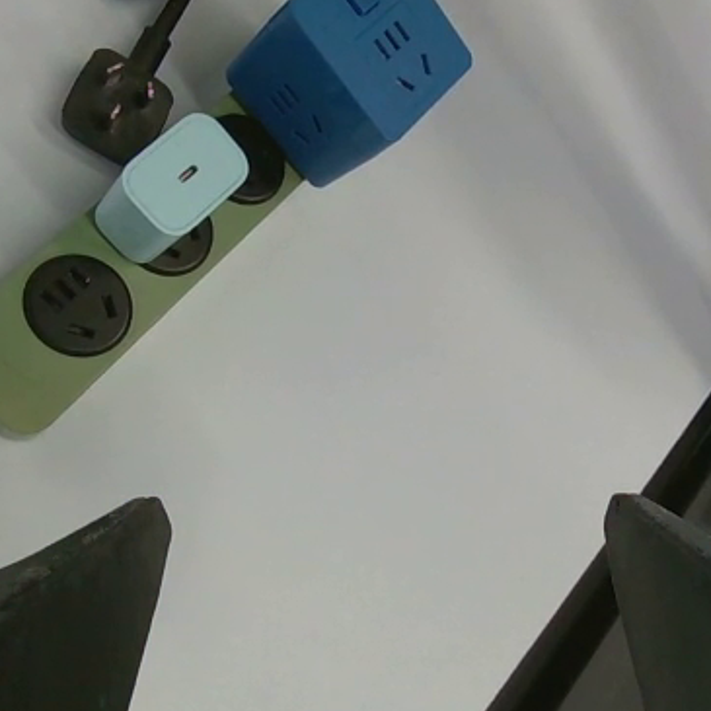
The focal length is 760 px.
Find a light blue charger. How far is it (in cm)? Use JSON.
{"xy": [187, 172], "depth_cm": 25.2}
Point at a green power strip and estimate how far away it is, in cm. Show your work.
Position in the image: (20, 382)
Opposite edges: (70, 226), (159, 319)
Size in pixels = √((159 - 70)² + (319 - 226)²) = 129 px
Physical size ≈ 4.5 cm
Distance = focal length × physical size / size in pixels = 760 × 4.5 / 129 = 26.5 cm
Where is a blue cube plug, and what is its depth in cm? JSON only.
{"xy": [361, 51], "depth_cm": 26.9}
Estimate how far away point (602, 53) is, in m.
0.47
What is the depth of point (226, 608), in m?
0.32
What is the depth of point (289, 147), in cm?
31.1
